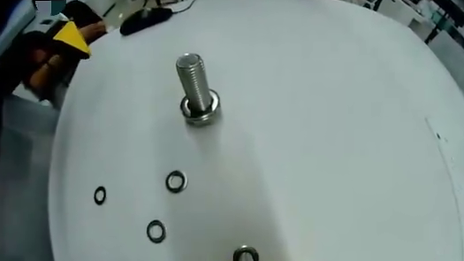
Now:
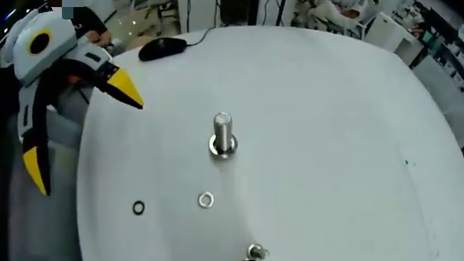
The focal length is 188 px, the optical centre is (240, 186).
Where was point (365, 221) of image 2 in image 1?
[398, 210]
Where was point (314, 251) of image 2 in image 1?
[332, 254]
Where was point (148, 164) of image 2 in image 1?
[114, 140]
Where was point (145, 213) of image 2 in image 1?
[107, 202]
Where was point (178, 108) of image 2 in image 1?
[155, 73]
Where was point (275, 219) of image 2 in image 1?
[276, 208]
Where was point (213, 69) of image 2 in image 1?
[200, 30]
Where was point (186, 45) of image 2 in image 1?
[172, 13]
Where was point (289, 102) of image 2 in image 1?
[293, 57]
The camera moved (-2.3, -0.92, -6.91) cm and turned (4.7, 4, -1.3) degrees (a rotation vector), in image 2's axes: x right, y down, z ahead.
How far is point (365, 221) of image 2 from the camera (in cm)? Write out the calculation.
In image 1: (398, 210)
Lens distortion: too large to triangulate
Depth: about 22.2 cm
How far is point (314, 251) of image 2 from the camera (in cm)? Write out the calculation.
In image 1: (332, 254)
Lens distortion: too large to triangulate
Depth: about 20.7 cm
